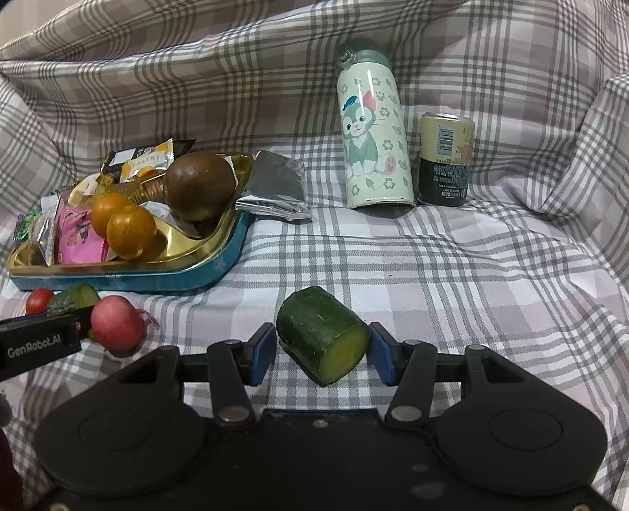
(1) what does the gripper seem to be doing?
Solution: picking up a piece of cucumber
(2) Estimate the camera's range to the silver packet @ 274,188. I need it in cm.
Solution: 26.1
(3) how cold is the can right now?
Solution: can't tell from a photo
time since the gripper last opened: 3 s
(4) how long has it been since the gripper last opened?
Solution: 3 seconds
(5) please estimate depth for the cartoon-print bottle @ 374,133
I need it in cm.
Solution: 24.7
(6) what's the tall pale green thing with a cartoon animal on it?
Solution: it's a drink bottle.
